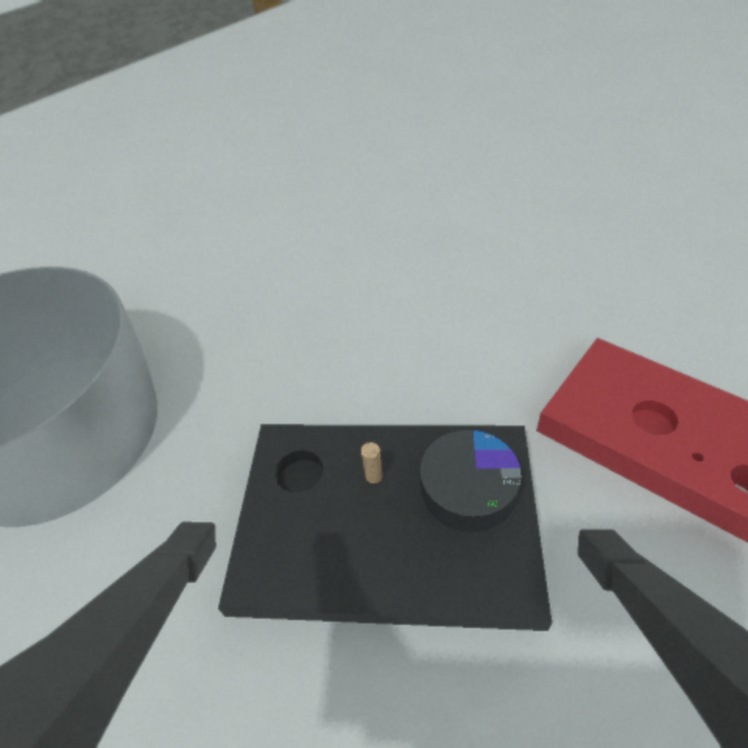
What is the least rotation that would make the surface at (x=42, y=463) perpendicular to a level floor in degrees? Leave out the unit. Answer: 5
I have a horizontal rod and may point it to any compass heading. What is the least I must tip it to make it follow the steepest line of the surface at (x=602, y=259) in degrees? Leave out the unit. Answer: 0
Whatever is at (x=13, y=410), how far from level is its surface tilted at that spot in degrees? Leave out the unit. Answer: 0
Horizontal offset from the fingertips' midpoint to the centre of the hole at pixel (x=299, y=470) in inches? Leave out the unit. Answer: 3
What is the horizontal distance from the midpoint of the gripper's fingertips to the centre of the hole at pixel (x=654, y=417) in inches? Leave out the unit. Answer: 5
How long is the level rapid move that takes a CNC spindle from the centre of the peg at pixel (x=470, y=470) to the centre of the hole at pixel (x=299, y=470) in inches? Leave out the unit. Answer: 3
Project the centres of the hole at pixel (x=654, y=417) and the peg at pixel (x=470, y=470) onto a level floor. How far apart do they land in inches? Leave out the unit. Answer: 3
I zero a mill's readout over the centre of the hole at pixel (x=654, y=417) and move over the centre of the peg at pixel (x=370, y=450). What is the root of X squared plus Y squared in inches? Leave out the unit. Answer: 5
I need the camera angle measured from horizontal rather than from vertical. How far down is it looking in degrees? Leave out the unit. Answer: 49
